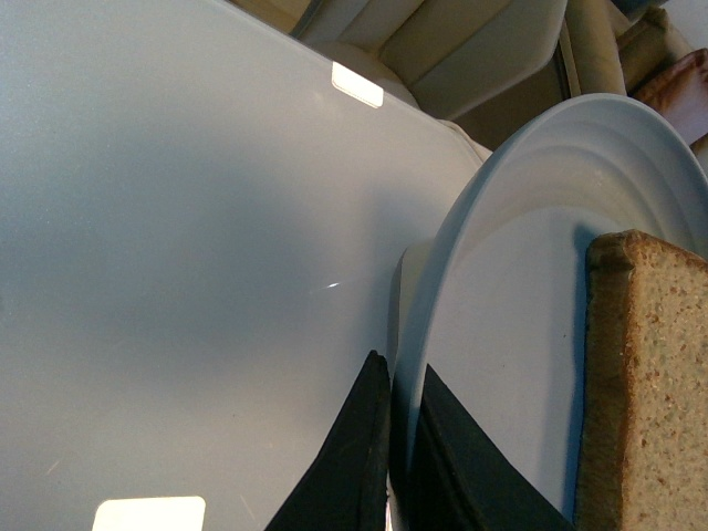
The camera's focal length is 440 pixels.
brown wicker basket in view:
nope
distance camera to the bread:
13.9 cm
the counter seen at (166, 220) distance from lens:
37.8 cm
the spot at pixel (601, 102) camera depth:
13.5 cm
